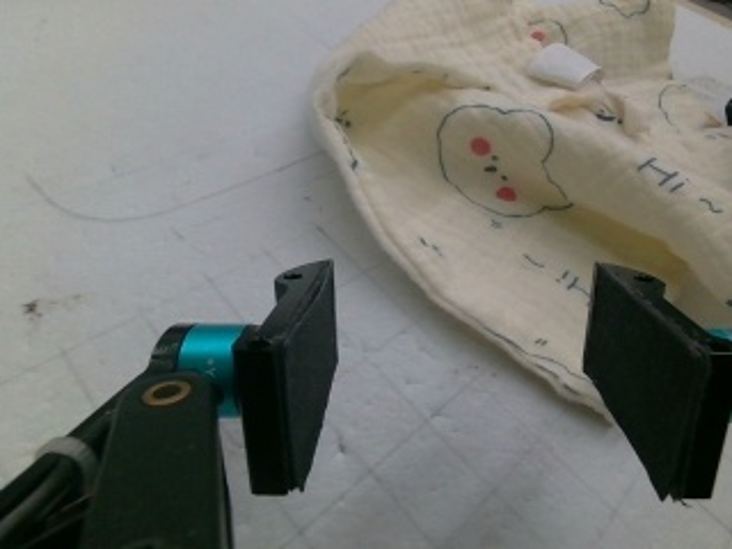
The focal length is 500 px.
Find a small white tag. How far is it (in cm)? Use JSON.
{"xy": [561, 65], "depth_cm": 24.1}
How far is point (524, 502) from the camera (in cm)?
12.1
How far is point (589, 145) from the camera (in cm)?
17.4
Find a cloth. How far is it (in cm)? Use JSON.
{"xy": [522, 177], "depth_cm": 18.7}
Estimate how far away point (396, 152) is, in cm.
19.3
